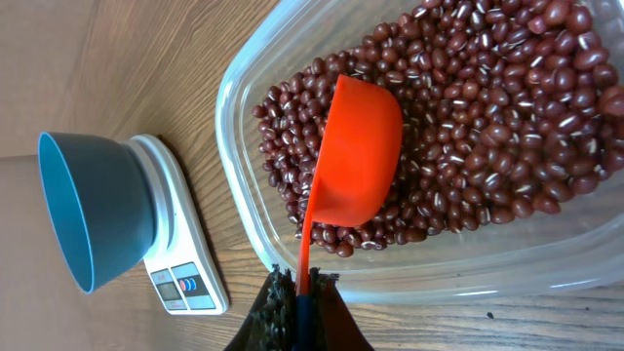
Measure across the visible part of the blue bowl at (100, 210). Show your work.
True span ~ 13.9 cm
Opposite edges: (81, 135), (118, 275)
Span in pixels = sqrt((118 - 81)**2 + (275 - 135)**2) = 145 px
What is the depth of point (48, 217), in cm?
92.2
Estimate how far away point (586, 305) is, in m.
0.135
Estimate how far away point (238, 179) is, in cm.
15.9
